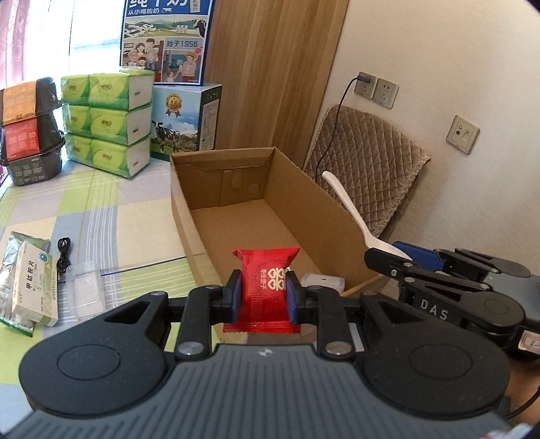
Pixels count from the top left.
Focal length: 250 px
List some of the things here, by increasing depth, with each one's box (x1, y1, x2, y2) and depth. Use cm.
clear plastic box: [65, 261, 106, 320], 29.4 cm
black coiled cable: [57, 237, 71, 279], 34.4 cm
green tissue pack: [61, 67, 154, 110], 41.4 cm
green tissue pack: [89, 104, 152, 145], 46.2 cm
green tissue pack: [62, 103, 91, 136], 47.3 cm
green tissue pack: [65, 134, 150, 178], 50.7 cm
brown cardboard box: [171, 148, 388, 343], 52.4 cm
blue milk carton box: [151, 84, 222, 161], 55.6 cm
brown quilted chair: [304, 105, 431, 239], 71.8 cm

